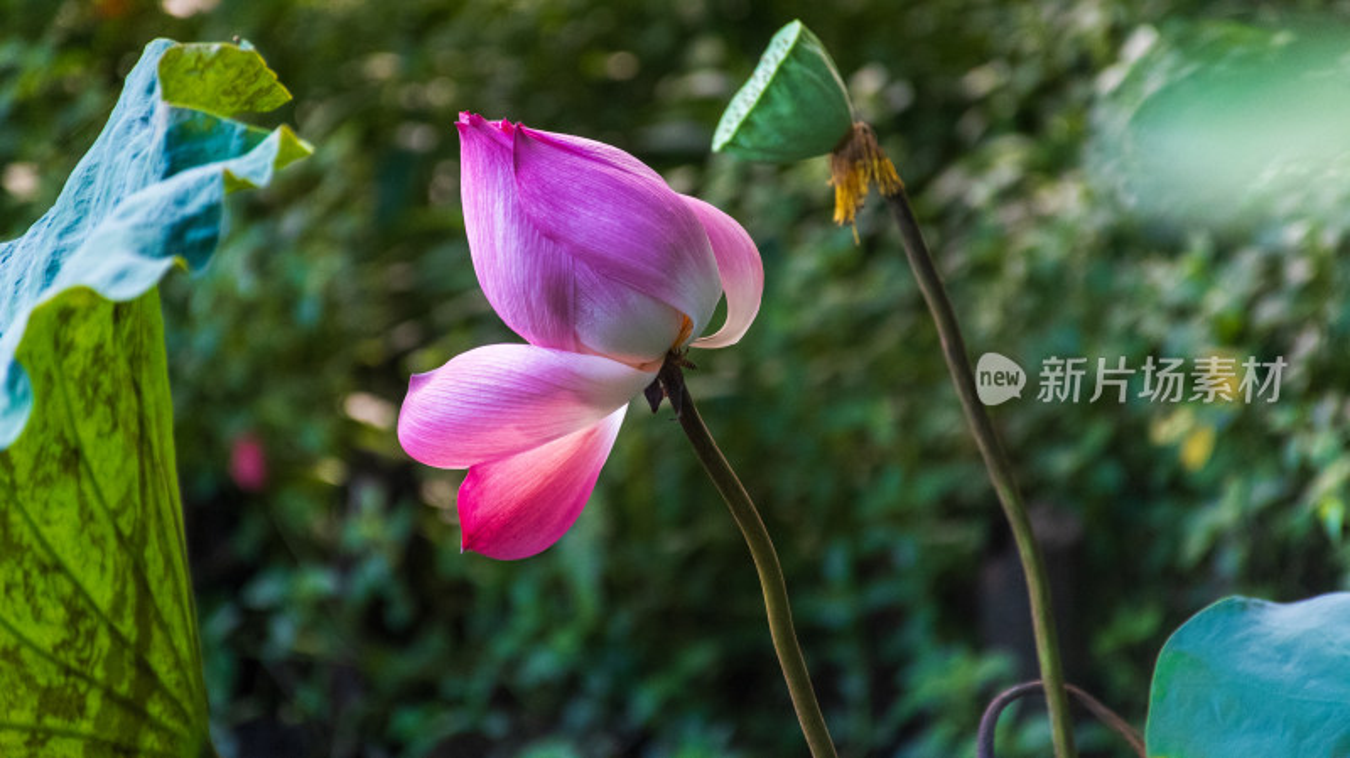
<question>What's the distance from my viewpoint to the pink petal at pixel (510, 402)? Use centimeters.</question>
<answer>66cm from the camera.</answer>
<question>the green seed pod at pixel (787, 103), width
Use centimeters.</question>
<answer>The green seed pod at pixel (787, 103): about 5cm.</answer>
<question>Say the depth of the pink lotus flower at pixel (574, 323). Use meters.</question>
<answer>Roughly 0.67m from the viewpoint.</answer>
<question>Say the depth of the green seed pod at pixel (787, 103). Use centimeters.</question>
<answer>Looks like 71cm.</answer>
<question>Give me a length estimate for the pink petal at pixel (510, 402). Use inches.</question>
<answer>It's about 4in long.</answer>
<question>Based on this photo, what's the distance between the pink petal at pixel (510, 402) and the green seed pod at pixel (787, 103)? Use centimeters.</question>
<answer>Just about 16cm.</answer>
